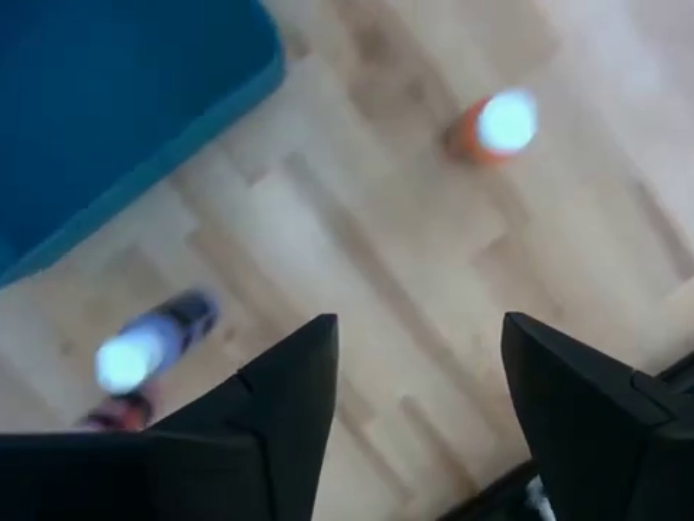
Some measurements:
- Does reaching the orange bottle at (x=493, y=128) mean moving the hand left or right?
- right
- Would a 10 cm advance of the TCP along its approach vector fall short of the orange bottle at (x=493, y=128)? Yes or no?
- yes
- Camera view: the teal tray at (x=58, y=116) left or right of the gripper?
- left
